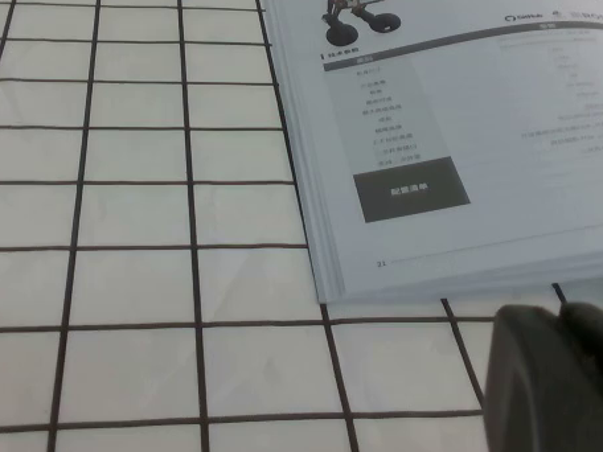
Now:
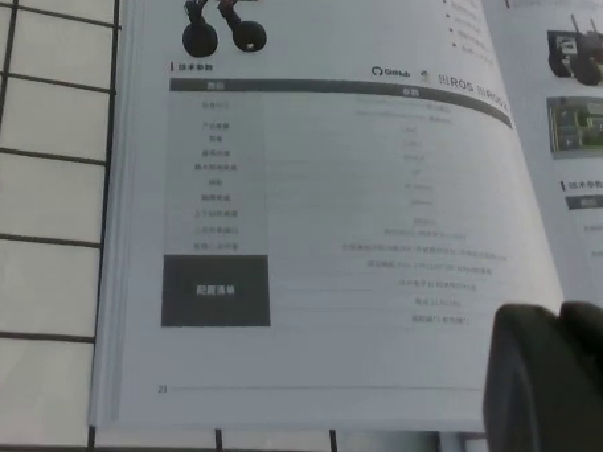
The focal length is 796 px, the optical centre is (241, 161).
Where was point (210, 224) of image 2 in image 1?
[389, 147]
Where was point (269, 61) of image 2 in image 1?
[407, 33]
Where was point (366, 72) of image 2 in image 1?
[500, 21]
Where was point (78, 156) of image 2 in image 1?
[258, 127]
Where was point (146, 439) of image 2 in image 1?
[376, 311]
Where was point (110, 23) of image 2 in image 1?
[261, 43]
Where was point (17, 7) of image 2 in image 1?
[184, 42]
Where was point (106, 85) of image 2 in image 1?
[269, 80]
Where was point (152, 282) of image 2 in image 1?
[348, 196]
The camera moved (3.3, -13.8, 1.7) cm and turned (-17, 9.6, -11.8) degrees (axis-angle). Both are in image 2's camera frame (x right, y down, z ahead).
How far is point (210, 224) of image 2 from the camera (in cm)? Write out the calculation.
Same point in image 1: (389, 147)
Lens distortion: small
Without the rotation = (389, 147) rotated by (17, -9.6, 11.8) degrees = (282, -76)
Parallax in y = -76 − 224 = -300 px
Pixels from centre = -76 − 161 = -237 px
Depth = (focal length × move down − pixels from centre × move ahead) ÷ parallax = (796 × (-13.8) − (-237) × 1.7) ÷ (-300) = (-10984.8 − (-402.9)) ÷ (-300) = -10581.9 ÷ (-300) = 35.3 cm
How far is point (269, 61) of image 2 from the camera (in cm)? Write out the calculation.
Same point in image 1: (407, 33)
Lens distortion: small
Without the rotation = (407, 33) rotated by (17, -9.6, 11.8) degrees = (330, -195)
Parallax in y = -195 − 61 = -256 px
Pixels from centre = -195 − 161 = -356 px
Depth = (focal length × move down − pixels from centre × move ahead) ÷ parallax = (796 × (-13.8) − (-356) × 1.7) ÷ (-256) = (-10984.8 − (-605.2)) ÷ (-256) = -10379.6 ÷ (-256) = 40.5 cm
